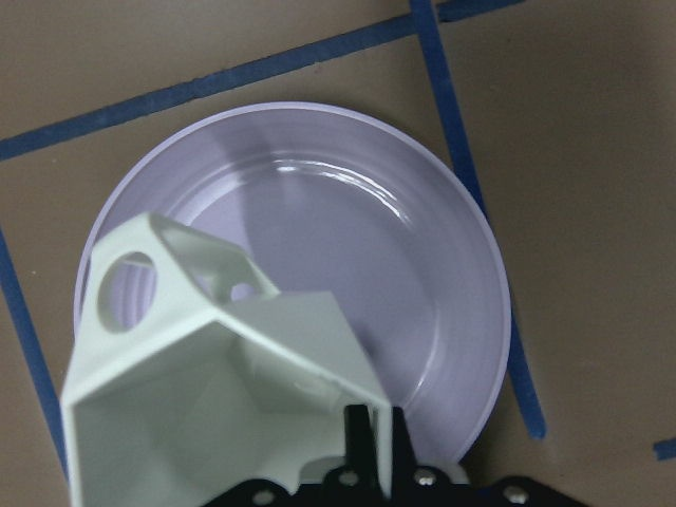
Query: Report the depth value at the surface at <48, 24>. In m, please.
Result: 0.242
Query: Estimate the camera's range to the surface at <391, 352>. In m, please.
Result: 0.243
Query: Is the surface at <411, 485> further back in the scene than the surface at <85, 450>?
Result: Nope.
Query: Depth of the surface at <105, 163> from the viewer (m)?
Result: 0.247
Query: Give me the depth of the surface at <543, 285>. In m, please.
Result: 0.245
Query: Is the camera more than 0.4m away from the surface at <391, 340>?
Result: Nope.
